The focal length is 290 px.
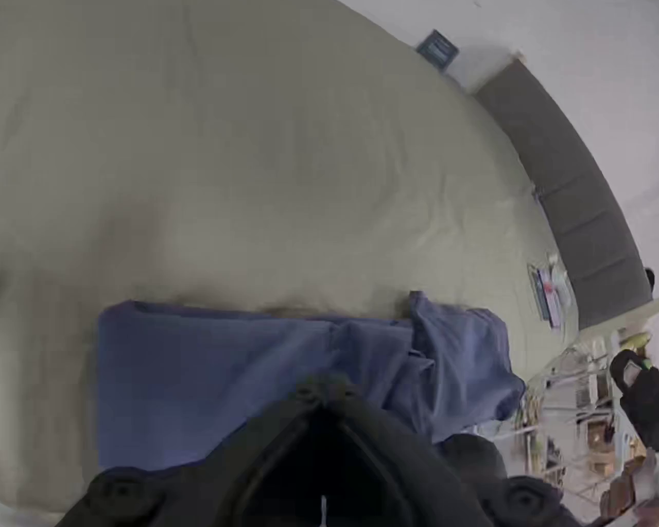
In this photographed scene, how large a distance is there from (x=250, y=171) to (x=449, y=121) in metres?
0.63

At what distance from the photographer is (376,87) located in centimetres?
47.5

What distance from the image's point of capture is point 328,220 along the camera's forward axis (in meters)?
0.28

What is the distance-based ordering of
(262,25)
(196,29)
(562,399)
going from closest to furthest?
1. (196,29)
2. (262,25)
3. (562,399)

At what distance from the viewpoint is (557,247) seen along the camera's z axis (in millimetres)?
809

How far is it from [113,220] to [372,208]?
0.843ft

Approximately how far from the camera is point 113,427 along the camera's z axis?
115 mm

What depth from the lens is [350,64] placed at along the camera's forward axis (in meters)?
0.46

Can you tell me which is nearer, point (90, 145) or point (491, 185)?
point (90, 145)

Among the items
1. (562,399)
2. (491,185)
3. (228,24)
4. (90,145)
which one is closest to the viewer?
(90,145)

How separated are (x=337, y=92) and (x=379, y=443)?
43.9cm

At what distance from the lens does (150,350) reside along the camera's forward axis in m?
0.14

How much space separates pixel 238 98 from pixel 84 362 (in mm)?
277

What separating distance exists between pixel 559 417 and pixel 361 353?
7.410ft

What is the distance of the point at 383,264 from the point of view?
30.3cm

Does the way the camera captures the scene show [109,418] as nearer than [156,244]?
Yes

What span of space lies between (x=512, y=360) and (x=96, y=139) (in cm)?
61.3

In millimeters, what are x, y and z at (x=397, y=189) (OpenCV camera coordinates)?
(91, -98, 372)

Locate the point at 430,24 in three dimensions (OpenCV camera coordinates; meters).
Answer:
(0.407, -0.958, 0.867)

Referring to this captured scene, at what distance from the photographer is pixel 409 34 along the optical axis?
913mm

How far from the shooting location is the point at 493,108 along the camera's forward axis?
103.8cm

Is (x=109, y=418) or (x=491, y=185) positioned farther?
(x=491, y=185)

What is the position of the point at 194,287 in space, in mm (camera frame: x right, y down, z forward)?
(-91, 17, 183)
